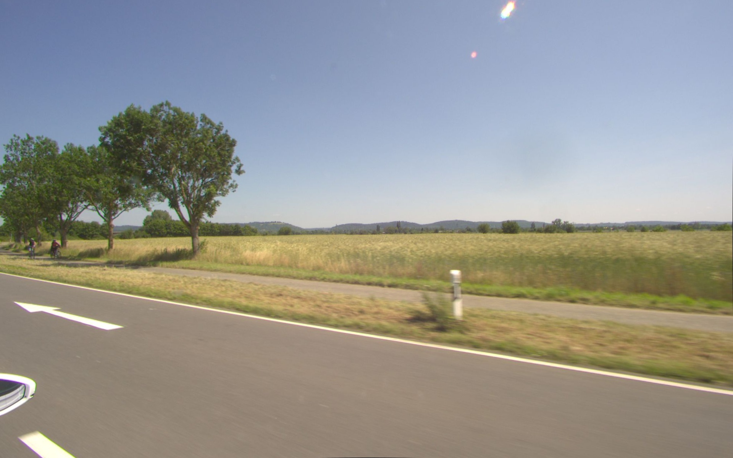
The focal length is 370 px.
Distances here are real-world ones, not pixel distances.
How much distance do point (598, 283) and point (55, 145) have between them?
50098 mm

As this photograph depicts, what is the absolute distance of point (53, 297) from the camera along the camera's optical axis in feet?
31.0

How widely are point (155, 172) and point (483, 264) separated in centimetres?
1950

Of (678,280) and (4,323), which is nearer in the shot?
(4,323)

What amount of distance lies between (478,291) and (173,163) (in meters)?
19.5

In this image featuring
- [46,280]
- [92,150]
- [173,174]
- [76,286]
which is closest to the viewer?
[76,286]

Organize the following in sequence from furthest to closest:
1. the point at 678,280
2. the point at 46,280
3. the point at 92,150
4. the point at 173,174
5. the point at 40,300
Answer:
the point at 92,150, the point at 173,174, the point at 46,280, the point at 678,280, the point at 40,300

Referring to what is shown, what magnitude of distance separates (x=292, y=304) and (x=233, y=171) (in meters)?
20.9

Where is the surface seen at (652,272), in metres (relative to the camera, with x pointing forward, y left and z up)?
(10.60, -8.07, -1.00)

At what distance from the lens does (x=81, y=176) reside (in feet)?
96.8

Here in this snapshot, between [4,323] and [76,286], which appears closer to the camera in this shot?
[4,323]

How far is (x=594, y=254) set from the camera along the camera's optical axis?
1146 cm

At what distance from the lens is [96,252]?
107 ft

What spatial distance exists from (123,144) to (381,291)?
765 inches

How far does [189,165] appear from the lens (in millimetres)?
21735

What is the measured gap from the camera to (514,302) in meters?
10.0

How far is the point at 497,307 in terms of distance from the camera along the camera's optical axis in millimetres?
9103

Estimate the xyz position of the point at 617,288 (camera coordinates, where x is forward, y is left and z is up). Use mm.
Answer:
(10839, -7246, -1455)

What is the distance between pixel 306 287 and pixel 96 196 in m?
30.6

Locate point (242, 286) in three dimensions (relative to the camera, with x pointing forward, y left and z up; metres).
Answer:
(12.00, 4.00, -1.54)

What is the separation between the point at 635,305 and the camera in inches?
359

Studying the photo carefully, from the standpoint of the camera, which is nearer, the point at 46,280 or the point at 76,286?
the point at 76,286

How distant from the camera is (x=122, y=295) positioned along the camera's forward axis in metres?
10.0
